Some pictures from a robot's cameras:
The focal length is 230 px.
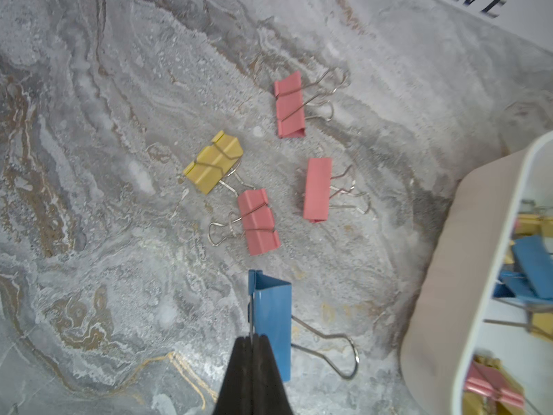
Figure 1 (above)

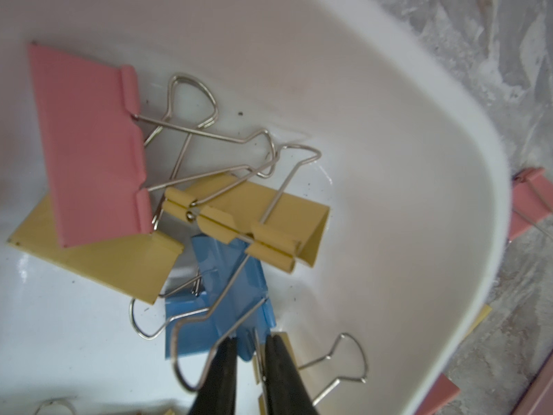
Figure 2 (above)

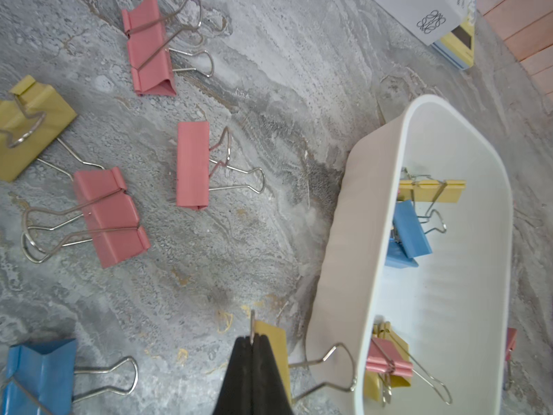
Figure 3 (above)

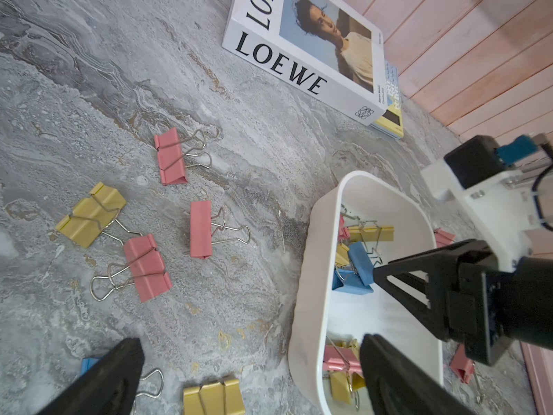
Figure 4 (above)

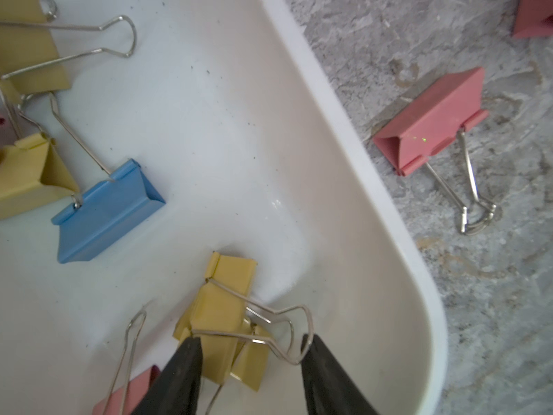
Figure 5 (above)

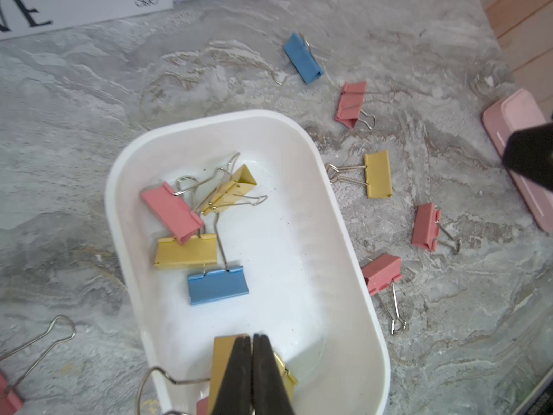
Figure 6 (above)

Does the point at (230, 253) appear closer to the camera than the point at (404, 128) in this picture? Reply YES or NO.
YES.

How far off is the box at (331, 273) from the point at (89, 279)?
7.9 inches.

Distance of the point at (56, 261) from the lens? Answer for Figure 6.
6.5 inches.

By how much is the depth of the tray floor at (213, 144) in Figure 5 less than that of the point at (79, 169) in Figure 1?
2.5 inches.

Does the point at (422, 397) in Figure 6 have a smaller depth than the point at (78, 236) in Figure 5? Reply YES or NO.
NO.

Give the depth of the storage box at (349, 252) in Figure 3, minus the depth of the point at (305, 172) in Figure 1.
-2.0 inches.

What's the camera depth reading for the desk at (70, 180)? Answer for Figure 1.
7.0 inches.

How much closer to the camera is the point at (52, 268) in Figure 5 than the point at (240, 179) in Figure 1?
4.0 inches.

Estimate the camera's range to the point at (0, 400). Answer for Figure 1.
5.9 inches.

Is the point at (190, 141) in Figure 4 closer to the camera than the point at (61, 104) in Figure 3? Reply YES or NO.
NO.

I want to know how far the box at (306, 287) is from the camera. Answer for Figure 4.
9.7 inches.

